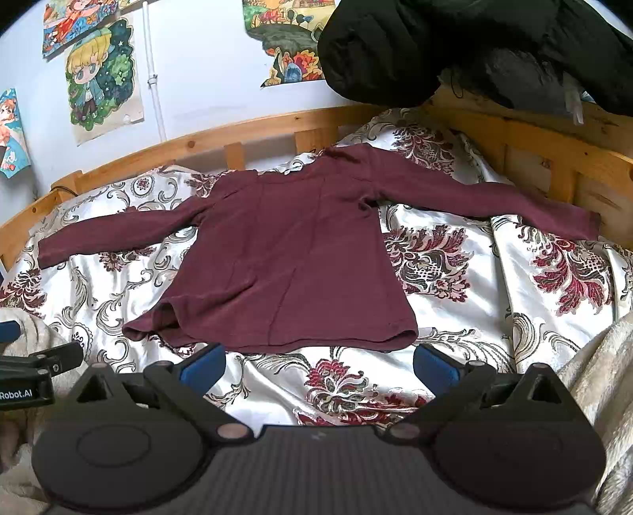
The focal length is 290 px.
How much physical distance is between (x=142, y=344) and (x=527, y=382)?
390 mm

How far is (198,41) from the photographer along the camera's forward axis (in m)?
0.567

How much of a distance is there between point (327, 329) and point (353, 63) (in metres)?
0.479

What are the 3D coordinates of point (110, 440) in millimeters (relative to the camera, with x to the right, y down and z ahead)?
(-44, 34, 42)

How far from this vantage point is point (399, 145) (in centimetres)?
56.8

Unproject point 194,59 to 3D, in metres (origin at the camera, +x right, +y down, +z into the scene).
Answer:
(-0.349, -0.601, 0.595)

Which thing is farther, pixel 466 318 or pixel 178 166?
pixel 178 166

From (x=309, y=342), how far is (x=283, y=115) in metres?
0.622

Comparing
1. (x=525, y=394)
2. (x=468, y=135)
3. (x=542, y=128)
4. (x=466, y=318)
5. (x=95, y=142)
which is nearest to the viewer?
(x=525, y=394)

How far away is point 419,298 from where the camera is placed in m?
0.343

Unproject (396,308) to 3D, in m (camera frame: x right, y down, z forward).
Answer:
(0.087, 0.038, 0.330)

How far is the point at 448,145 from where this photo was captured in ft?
1.849

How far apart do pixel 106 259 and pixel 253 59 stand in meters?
0.636

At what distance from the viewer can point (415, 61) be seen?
1.344ft

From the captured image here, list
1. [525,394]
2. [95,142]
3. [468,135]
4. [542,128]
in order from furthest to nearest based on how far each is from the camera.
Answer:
[95,142]
[468,135]
[542,128]
[525,394]

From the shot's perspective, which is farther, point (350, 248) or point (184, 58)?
point (184, 58)

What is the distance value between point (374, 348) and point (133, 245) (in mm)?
517

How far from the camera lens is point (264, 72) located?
66.3cm

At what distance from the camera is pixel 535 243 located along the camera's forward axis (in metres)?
0.281

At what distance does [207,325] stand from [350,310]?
6.74 inches

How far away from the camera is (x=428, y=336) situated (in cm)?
28.6

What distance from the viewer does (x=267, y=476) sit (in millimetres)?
42

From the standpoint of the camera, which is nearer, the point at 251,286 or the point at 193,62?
the point at 251,286
